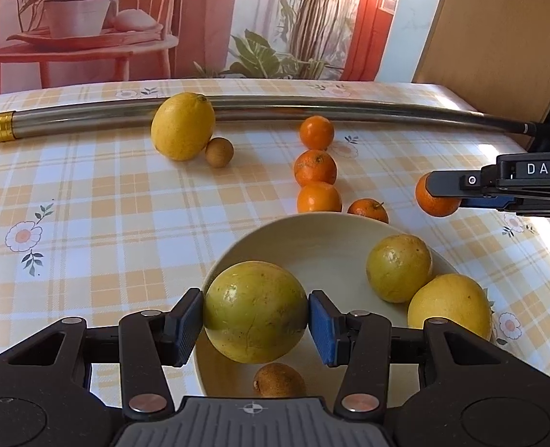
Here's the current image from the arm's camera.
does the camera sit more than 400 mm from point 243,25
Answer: Yes.
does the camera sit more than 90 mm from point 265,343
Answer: Yes.
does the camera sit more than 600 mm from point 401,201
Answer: No.
